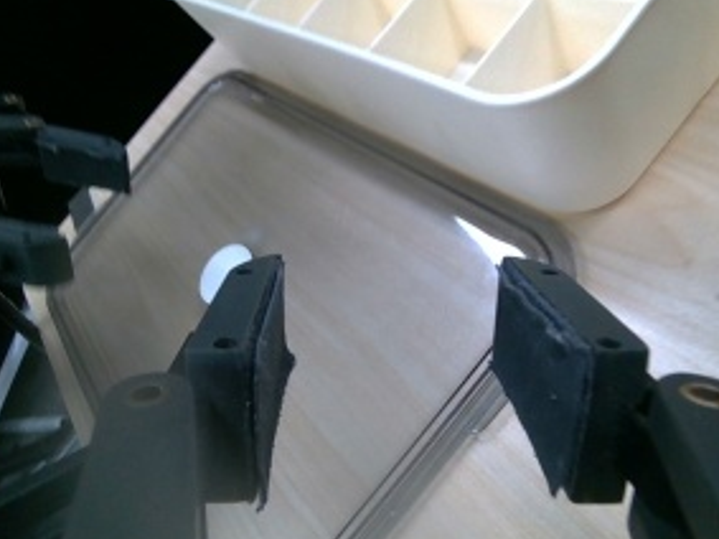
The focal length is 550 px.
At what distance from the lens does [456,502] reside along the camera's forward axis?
0.611 feet

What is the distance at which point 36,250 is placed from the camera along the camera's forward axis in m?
0.18

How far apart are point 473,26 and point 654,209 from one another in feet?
0.39

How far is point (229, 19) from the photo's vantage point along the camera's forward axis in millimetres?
270

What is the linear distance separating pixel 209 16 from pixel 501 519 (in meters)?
0.28

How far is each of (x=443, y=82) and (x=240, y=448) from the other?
130 millimetres

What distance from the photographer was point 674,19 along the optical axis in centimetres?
15.6

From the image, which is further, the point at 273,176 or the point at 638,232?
the point at 273,176

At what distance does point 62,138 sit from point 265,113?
0.437 feet

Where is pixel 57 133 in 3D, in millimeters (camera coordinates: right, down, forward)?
(-129, -58, 230)

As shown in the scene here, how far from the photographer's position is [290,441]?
0.23 metres

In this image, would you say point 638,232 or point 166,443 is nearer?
point 166,443

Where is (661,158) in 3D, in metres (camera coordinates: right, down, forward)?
(0.109, -0.040, 0.202)

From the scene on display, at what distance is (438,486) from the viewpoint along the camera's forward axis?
0.19m

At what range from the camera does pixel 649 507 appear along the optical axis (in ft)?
0.23

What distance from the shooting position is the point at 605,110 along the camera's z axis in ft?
0.53

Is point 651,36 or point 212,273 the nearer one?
point 651,36
